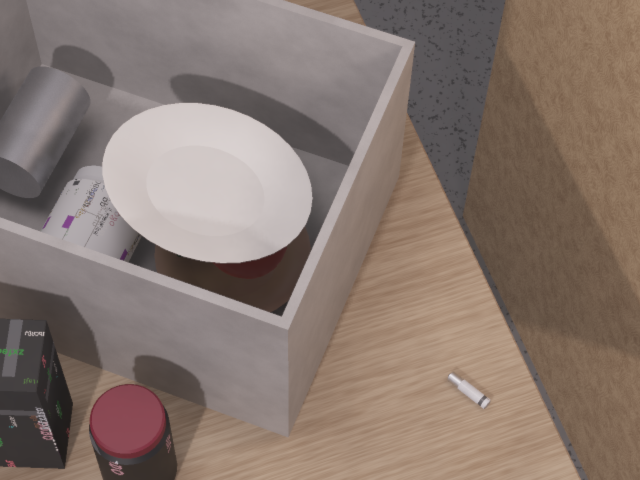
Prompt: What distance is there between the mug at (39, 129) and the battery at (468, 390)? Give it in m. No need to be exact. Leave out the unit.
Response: 0.5

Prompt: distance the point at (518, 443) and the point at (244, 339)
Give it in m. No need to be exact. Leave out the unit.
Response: 0.3

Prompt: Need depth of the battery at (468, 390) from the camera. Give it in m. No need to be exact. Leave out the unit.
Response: 1.3

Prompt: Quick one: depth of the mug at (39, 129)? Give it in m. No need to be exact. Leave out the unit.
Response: 1.4

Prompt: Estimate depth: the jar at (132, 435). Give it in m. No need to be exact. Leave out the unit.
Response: 1.2

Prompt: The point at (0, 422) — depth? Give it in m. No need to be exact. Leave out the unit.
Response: 1.2

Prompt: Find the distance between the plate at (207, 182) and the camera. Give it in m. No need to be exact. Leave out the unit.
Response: 1.3

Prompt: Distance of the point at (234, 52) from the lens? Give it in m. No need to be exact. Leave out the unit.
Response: 1.4

